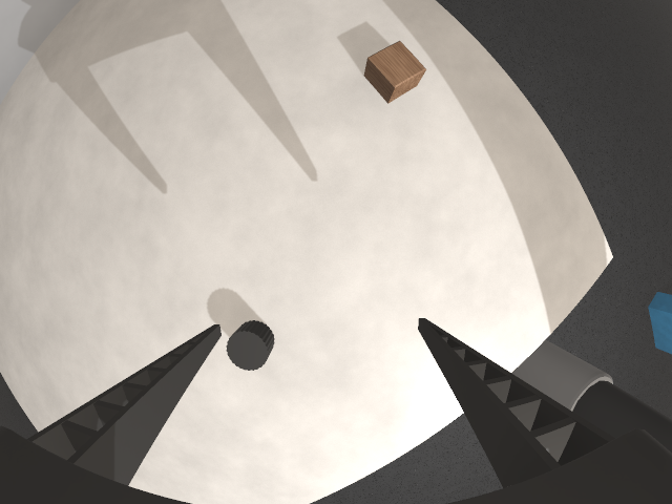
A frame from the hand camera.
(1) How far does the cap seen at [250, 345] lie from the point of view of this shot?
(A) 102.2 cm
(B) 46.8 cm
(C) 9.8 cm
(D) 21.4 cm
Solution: (D)
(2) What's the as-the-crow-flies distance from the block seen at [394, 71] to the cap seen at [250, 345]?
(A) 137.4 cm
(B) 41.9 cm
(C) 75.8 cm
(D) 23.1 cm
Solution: (D)
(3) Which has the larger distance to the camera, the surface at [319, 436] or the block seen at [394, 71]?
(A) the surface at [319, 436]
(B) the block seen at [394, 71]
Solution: (A)
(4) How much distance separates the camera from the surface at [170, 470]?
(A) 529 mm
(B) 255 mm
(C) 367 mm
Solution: (B)
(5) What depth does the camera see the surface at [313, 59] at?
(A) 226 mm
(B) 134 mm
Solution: (A)
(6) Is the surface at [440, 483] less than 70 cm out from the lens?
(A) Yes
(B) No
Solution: (B)
